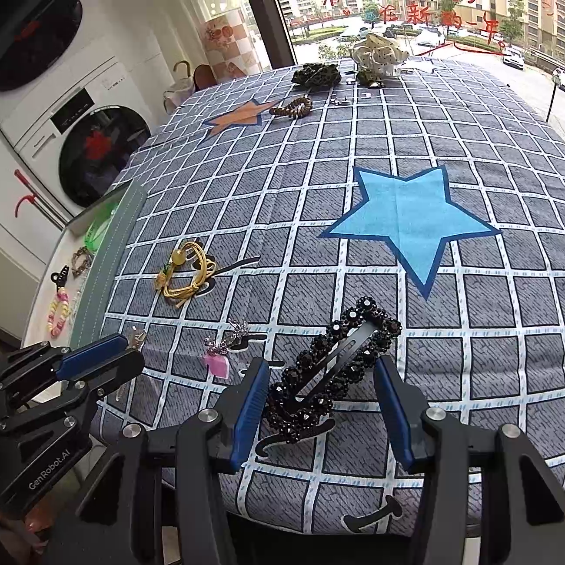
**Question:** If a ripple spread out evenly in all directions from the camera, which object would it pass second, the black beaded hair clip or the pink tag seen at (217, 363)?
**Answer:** the pink tag

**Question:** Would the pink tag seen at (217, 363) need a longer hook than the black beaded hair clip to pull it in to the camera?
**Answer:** yes

